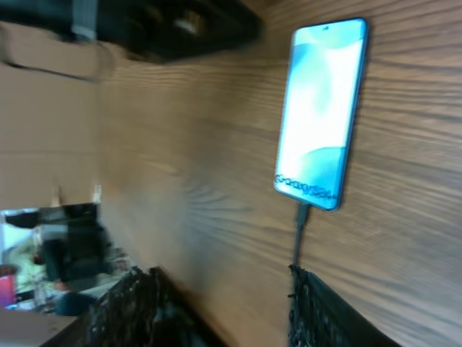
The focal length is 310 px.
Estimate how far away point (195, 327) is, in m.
0.453
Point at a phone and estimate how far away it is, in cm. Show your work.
Position in the image: (330, 43)
Endpoints: (306, 202), (332, 21)
Size in pixels = sqrt((332 - 306)**2 + (202 - 21)**2) = 183 px
Physical size ~ 15.6 cm
Distance from the camera = focal length * physical size / size in pixels = 310 * 15.6 / 183 = 26.4 cm
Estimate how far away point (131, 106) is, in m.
0.643
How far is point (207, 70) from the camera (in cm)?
41.9
